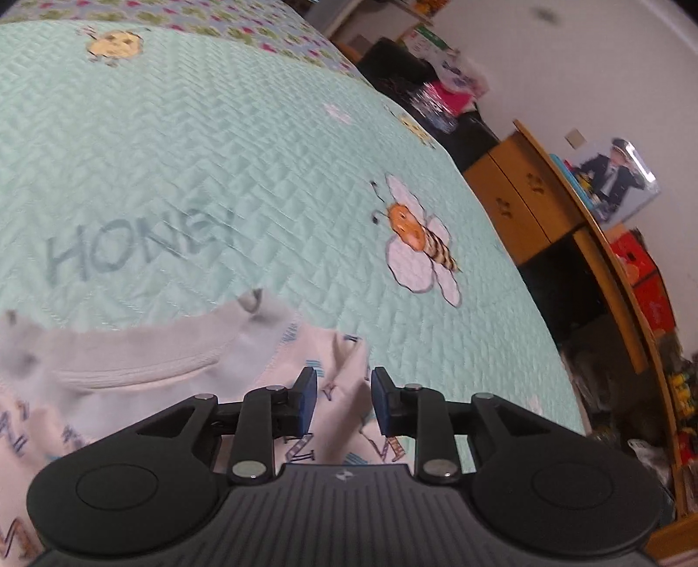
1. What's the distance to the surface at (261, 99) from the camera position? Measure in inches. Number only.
12.6
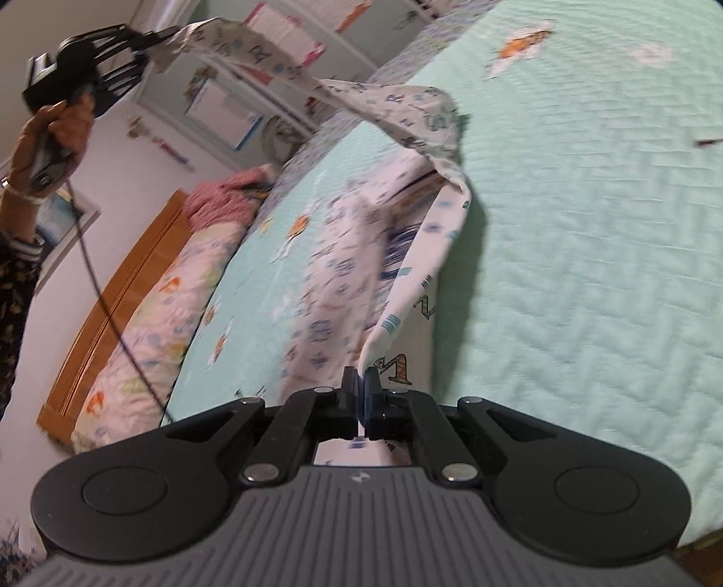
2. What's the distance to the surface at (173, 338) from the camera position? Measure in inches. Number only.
42.2
